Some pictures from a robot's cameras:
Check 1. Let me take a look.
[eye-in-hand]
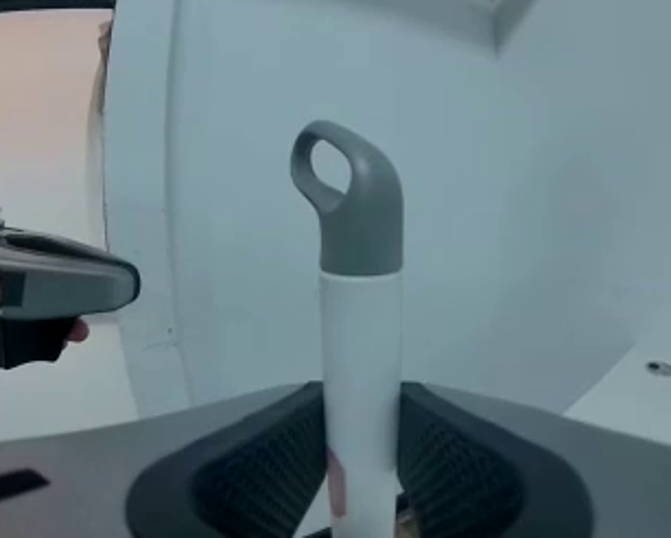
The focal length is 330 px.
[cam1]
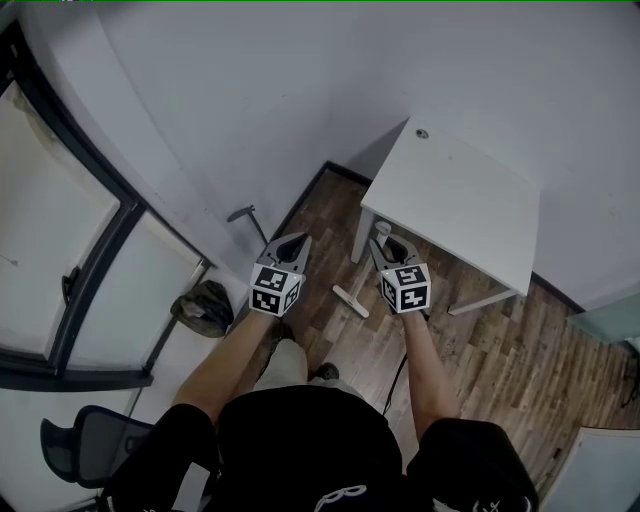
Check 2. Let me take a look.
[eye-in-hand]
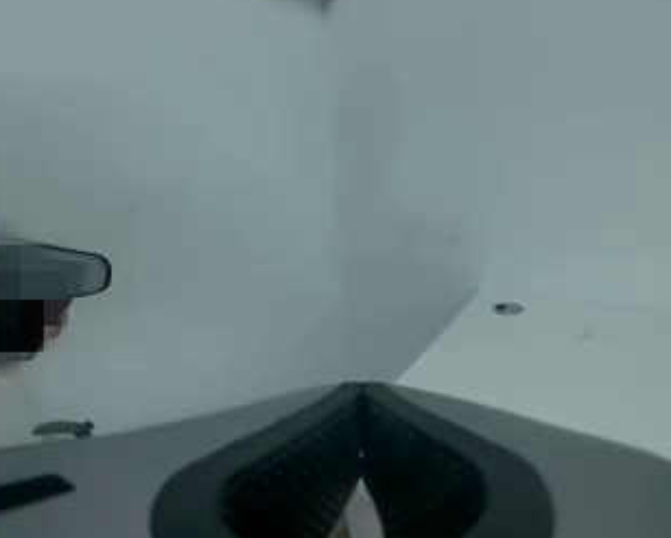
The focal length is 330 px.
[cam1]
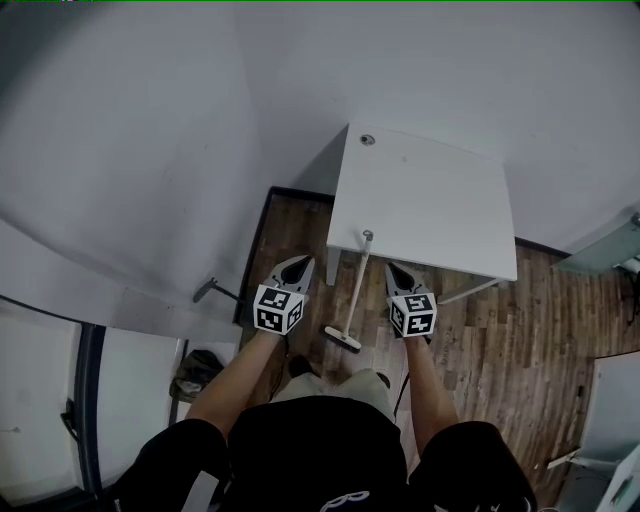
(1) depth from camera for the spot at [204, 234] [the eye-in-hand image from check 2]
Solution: ~29.0 inches
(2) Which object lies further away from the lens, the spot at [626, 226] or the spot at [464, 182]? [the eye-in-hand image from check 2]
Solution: the spot at [464, 182]
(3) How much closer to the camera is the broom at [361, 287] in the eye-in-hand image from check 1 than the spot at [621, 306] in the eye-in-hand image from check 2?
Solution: 19.7 inches
